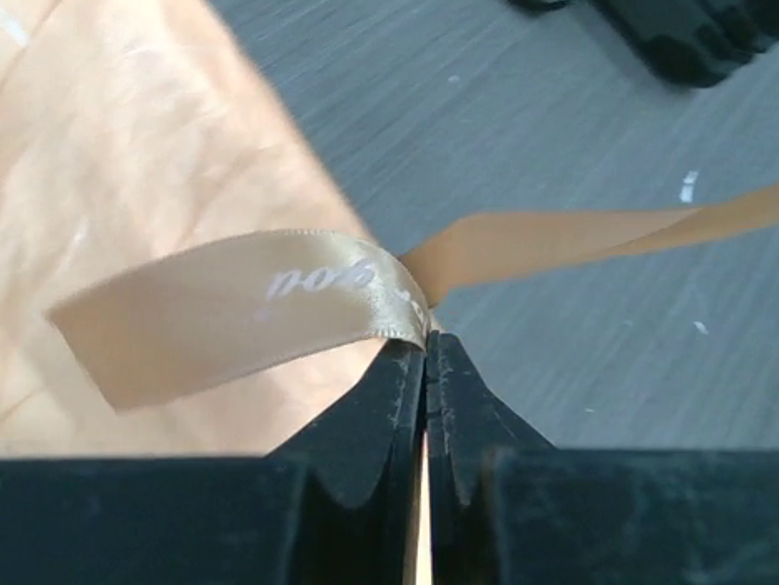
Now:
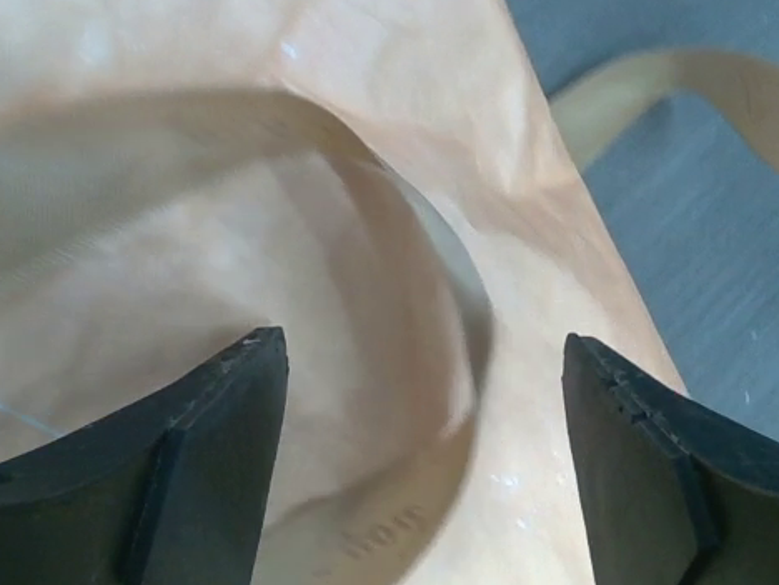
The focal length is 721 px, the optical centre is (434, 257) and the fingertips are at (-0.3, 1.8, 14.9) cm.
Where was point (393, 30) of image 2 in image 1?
[265, 210]
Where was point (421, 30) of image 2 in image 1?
[284, 209]
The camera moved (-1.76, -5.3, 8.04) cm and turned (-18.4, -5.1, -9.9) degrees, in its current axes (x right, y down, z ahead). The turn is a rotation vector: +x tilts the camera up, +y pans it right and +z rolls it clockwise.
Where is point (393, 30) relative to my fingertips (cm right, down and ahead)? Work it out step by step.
In image 1: (265, 210)
Lens distortion: small
Corrected for the turn = (265, 210) rotated by (18.4, 5.1, 9.9) degrees = (353, -58)
Parallax in y = -58 - 30 = -88 px
Pixels from centre = -58 - 257 = -315 px
Depth = (focal length * move down - pixels from centre * move ahead) / parallax = (721 * (-5.3) - (-315) * 8.04) / (-88) = (-3821.3 - (-2532.6)) / (-88) = -1288.7 / (-88) = 14.6 cm
Right of the camera = (x - centre x) * depth / focal length = (393 - 434) * 14.6 / 721 = -0.8 cm
Down from the camera = (y - centre y) * depth / focal length = (30 - 257) * 14.6 / 721 = -4.6 cm
Offset = (right, down, depth) - fingertips = (-0.8, -4.6, 14.6) - (-0.3, 1.8, 14.9) = (-0.5, -6.4, -0.3) cm
Would closing now pinch that exact spot? no
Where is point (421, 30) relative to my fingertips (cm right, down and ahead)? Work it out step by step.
In image 1: (284, 209)
Lens distortion: small
Corrected for the turn = (284, 209) rotated by (18.4, 5.1, 9.9) degrees = (373, -56)
Parallax in y = -56 - 30 = -86 px
Pixels from centre = -56 - 257 = -313 px
Depth = (focal length * move down - pixels from centre * move ahead) / parallax = (721 * (-5.3) - (-313) * 8.04) / (-86) = (-3821.3 - (-2516.52)) / (-86) = -1304.78 / (-86) = 15.2 cm
Right of the camera = (x - centre x) * depth / focal length = (421 - 434) * 15.2 / 721 = -0.3 cm
Down from the camera = (y - centre y) * depth / focal length = (30 - 257) * 15.2 / 721 = -4.8 cm
Offset = (right, down, depth) - fingertips = (-0.3, -4.8, 15.2) - (-0.3, 1.8, 14.9) = (0.0, -6.6, 0.3) cm
Would closing now pinch that exact spot? no
